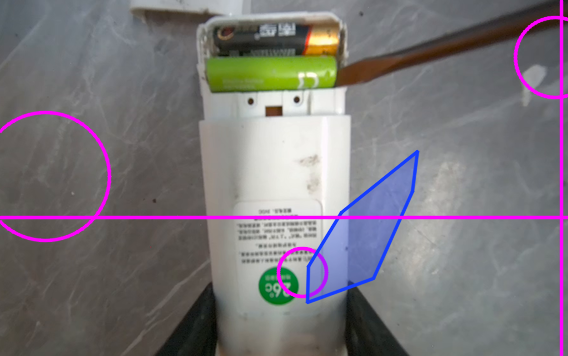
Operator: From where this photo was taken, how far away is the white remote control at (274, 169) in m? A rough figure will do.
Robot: Approx. 0.07 m
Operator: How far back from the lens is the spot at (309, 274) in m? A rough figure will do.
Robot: Approx. 0.08 m
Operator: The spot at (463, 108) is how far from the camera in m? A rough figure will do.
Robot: Approx. 0.09 m
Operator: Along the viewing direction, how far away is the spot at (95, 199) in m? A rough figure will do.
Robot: Approx. 0.12 m
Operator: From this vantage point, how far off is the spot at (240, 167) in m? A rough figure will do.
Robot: Approx. 0.07 m
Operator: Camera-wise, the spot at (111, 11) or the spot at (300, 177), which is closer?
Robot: The spot at (300, 177)
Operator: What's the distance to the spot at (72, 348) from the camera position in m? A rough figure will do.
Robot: Approx. 0.15 m
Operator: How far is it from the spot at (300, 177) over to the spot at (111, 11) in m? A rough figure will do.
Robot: Approx. 0.12 m
